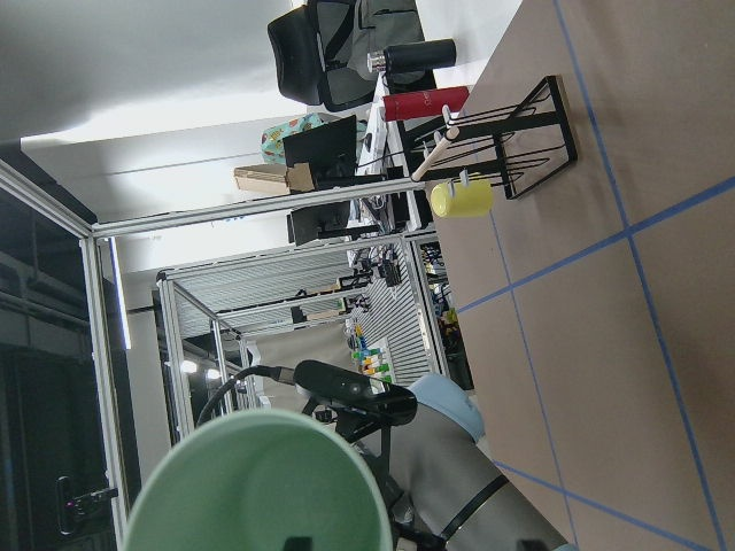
The distance from the camera to the spot at (x=418, y=319) is 2.089 metres.
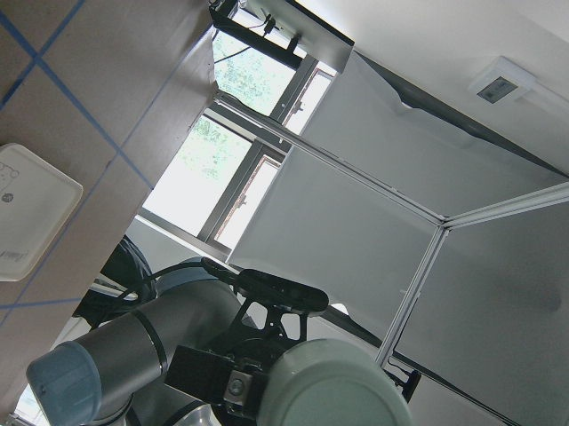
The distance from the camera to the spot at (x=468, y=157) is 2.960 metres.
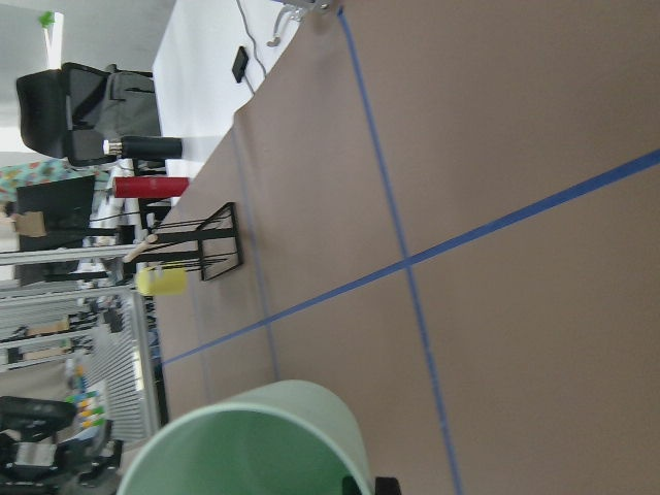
The distance from the camera to the spot at (x=279, y=451) is 0.217 metres.
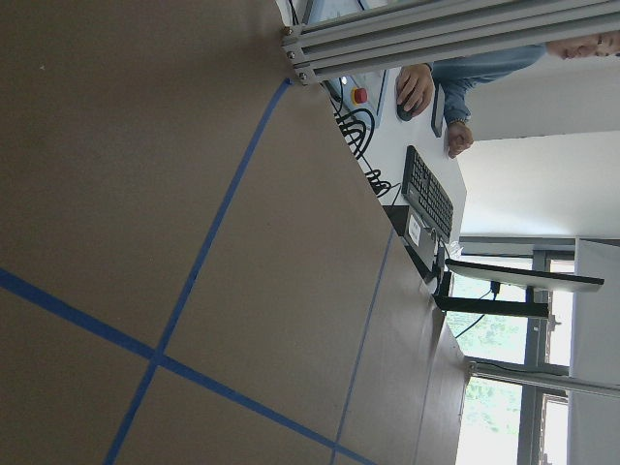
The distance from the camera to the spot at (x=412, y=344) is 0.958 metres.
